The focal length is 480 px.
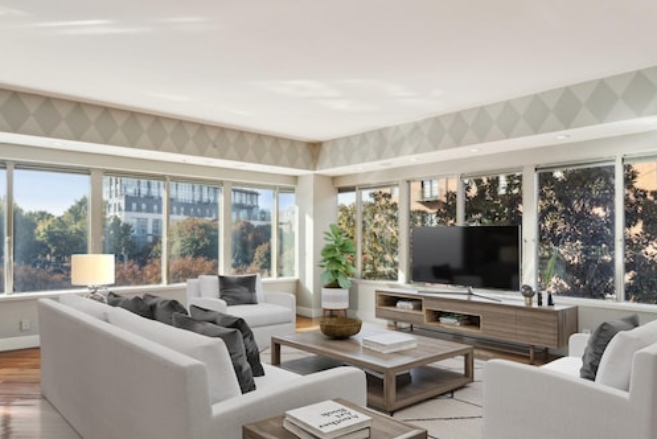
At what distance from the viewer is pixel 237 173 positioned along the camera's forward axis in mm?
7077

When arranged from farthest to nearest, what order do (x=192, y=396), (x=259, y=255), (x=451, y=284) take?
(x=259, y=255) > (x=451, y=284) > (x=192, y=396)

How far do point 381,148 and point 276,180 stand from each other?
2.01m

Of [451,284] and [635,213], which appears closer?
[635,213]

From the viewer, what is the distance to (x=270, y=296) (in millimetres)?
5717

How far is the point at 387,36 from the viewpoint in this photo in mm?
3361

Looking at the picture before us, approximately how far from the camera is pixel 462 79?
431 centimetres

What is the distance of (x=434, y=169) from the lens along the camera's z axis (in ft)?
21.0

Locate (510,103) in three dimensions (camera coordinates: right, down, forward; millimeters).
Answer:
(1851, -1172, 4931)

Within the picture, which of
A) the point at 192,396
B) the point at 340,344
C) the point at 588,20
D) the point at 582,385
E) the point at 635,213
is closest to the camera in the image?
the point at 192,396

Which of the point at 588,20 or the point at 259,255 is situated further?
the point at 259,255

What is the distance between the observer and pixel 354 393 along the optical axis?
2.39 meters

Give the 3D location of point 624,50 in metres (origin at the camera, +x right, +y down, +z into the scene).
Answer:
(2.23, -1.26, 3.68)

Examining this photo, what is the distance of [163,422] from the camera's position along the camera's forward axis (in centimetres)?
193

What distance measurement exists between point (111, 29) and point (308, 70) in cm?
152

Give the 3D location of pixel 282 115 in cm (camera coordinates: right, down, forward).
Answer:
(-54, -120, 555)

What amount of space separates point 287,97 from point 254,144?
73.6 inches

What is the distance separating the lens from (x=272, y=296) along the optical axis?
18.7ft

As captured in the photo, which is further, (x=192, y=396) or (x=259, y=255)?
(x=259, y=255)

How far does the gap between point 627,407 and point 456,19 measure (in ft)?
7.80

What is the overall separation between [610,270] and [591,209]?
0.65 metres

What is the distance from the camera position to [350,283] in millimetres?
7283

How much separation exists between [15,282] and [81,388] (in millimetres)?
3161
